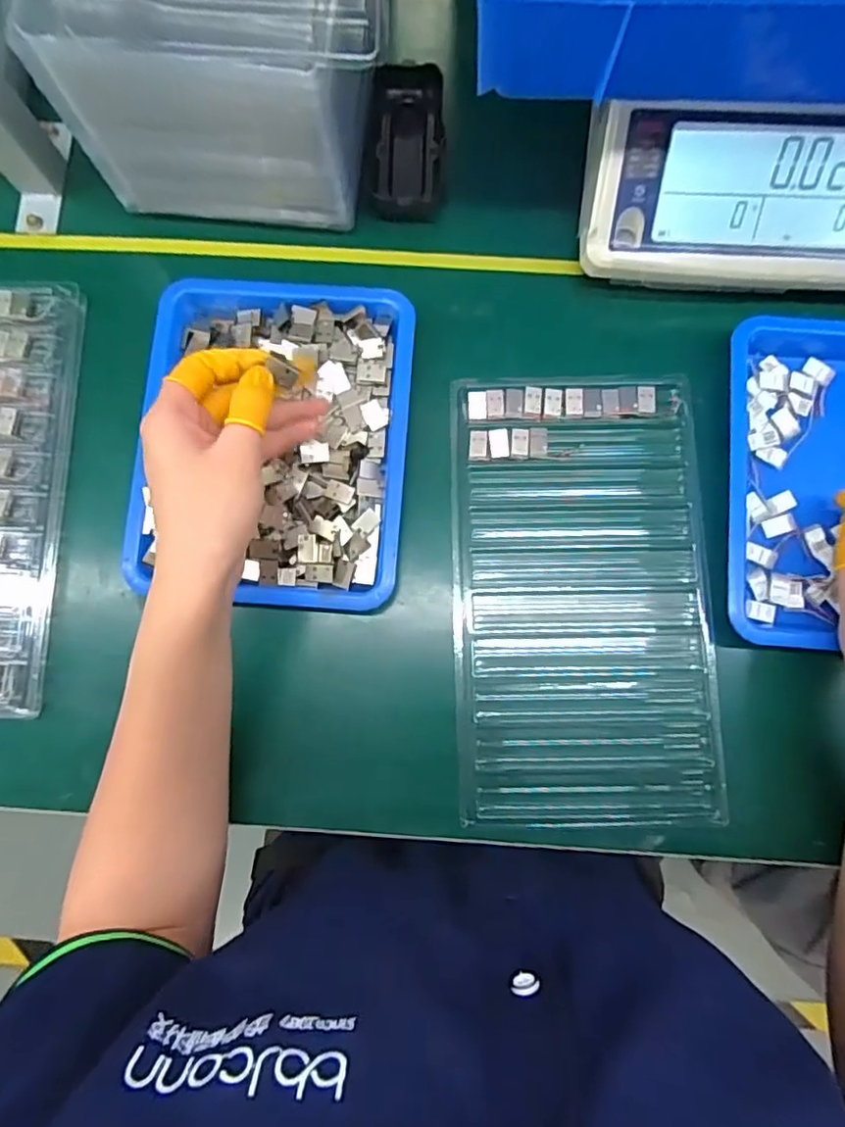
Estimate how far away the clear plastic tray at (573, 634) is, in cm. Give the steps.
Edges: (579, 379), (596, 829)
Physical size ≈ 29.4 cm
Size in pixels = √((596 - 579)² + (829 - 379)²) = 450 px
Focal length ≈ 590 px
Depth = focal length · physical size / size in pixels = 590 · 29.4 / 450 = 38.5 cm
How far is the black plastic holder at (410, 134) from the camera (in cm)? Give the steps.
Edges: (405, 65), (405, 221)
Physical size ≈ 11.3 cm
Size in pixels = 221 - 65 = 156 px
Depth = focal length · physical size / size in pixels = 590 · 11.3 / 156 = 42.7 cm
